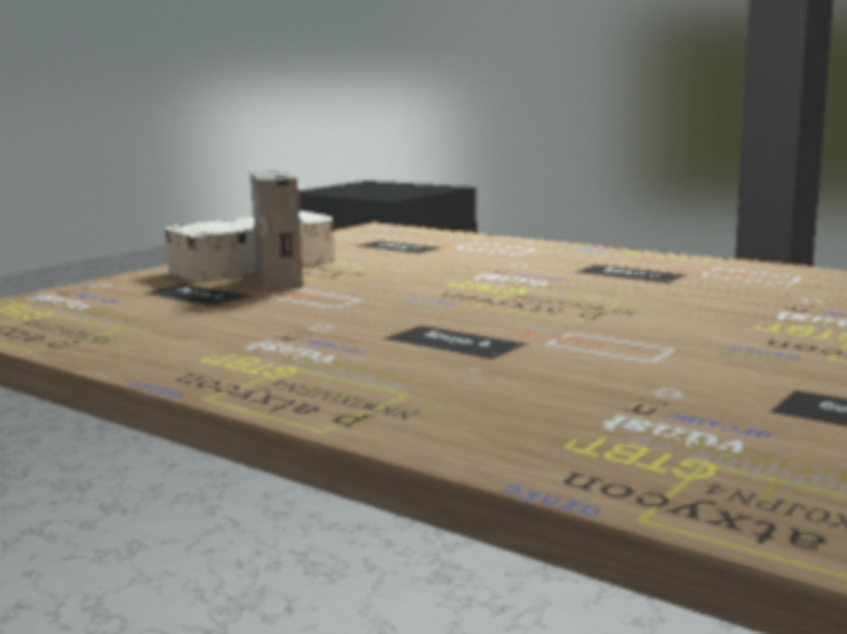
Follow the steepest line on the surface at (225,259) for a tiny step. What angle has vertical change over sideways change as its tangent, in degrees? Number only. 90
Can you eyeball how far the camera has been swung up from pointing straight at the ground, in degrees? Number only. 76
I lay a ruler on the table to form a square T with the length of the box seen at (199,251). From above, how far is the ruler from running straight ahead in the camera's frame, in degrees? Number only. 37
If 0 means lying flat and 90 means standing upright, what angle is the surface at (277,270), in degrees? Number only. 90
